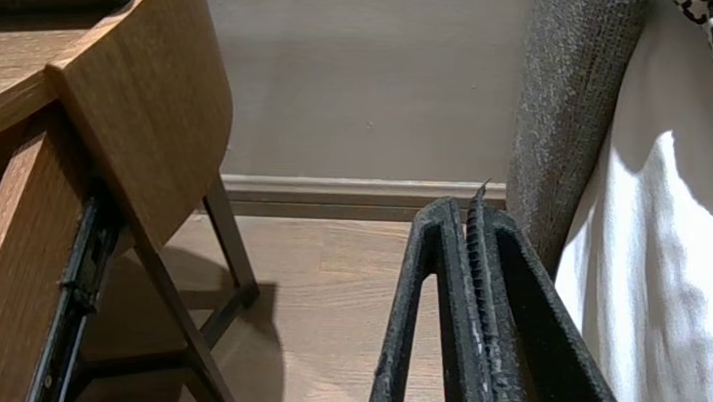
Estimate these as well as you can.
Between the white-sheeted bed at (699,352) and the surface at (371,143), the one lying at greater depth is the surface at (371,143).
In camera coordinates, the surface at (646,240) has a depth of 33.6 centimeters.
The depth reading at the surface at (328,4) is 77.0 centimeters.
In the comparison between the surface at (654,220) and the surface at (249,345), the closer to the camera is the surface at (654,220).
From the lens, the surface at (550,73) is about 48.4 centimeters away.
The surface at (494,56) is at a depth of 73.9 centimeters.
